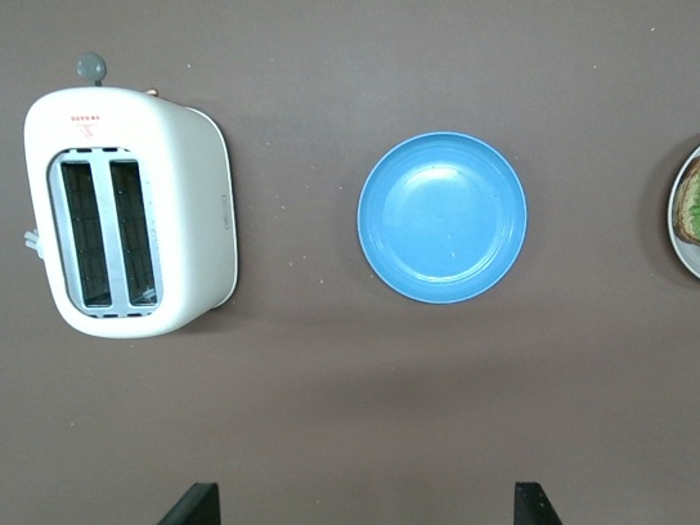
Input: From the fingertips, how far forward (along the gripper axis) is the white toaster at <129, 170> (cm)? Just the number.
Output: 30.3
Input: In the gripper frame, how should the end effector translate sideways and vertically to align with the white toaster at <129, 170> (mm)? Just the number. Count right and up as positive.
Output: (-238, 159)
